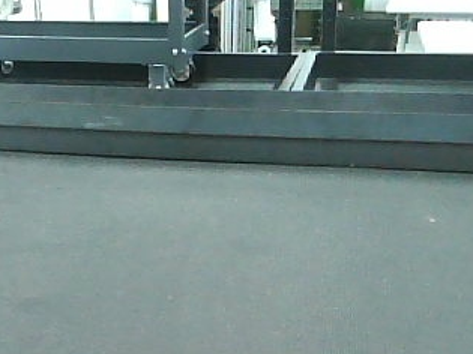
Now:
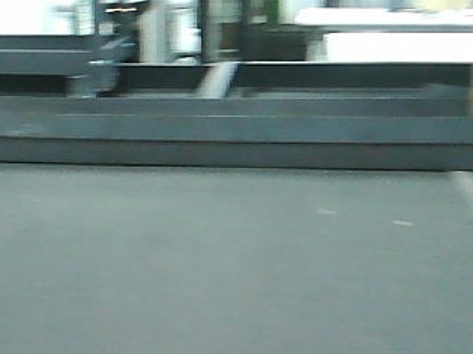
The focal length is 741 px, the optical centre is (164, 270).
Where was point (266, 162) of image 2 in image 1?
[359, 162]
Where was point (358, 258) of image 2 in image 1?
[468, 275]
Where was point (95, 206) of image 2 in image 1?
[175, 205]
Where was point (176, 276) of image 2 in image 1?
[264, 288]
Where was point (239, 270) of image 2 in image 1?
[334, 283]
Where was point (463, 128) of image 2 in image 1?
out of view
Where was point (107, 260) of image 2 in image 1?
[189, 266]
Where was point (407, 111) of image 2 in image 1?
out of view
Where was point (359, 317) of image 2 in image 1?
out of view
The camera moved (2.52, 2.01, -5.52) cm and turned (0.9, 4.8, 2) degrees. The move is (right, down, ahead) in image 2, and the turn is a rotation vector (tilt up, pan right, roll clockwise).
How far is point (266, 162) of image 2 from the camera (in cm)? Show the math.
Match in image 1: (359, 162)
Lens distortion: small
Corrected for the turn = (359, 162) rotated by (-0.9, -4.8, -2) degrees = (290, 170)
Shift in x = 290 − 266 = 24 px
Pixels from centre = 290 − 164 = 126 px
Depth = (focal length × move right − pixels from centre × move ahead) ÷ shift = (741 × 2.52 − 126 × (-5.52)) ÷ 24 = (1867.32 − (-695.52)) ÷ 24 = 2562.84 ÷ 24 = 106.8 cm
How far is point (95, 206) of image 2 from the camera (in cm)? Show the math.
Match in image 1: (175, 205)
Lens distortion: small
Corrected for the turn = (175, 205) rotated by (-0.9, -4.8, -2) degrees = (111, 217)
Shift in x = 111 − 95 = 16 px
Pixels from centre = 111 − 164 = -53 px
Depth = (focal length × move right − pixels from centre × move ahead) ÷ shift = (741 × 2.52 − (-53) × (-5.52)) ÷ 16 = (1867.32 − 292.56) ÷ 16 = 1574.76 ÷ 16 = 98.4 cm
